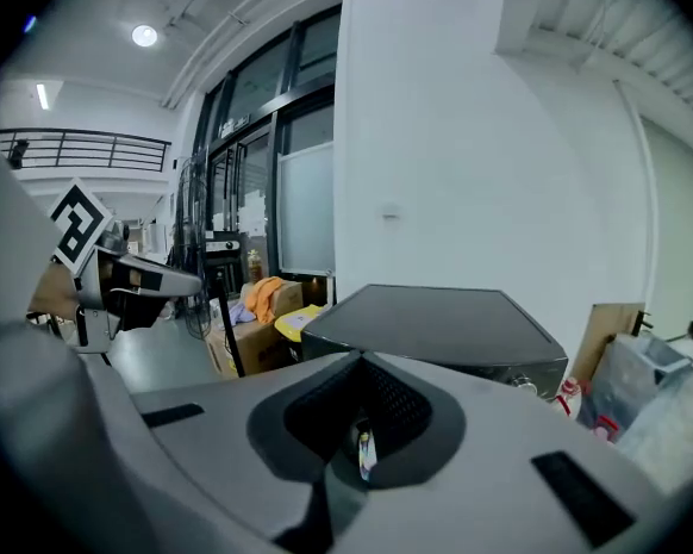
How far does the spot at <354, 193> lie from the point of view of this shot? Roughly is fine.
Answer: about 103 cm
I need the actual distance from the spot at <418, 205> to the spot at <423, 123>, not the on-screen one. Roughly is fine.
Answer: about 50 cm
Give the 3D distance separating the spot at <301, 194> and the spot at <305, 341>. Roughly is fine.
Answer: about 153 cm
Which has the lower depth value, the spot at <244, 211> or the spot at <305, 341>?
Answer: the spot at <305, 341>
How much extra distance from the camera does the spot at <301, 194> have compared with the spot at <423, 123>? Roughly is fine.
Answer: about 84 cm
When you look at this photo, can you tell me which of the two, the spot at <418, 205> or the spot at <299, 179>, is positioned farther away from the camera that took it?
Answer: the spot at <299, 179>
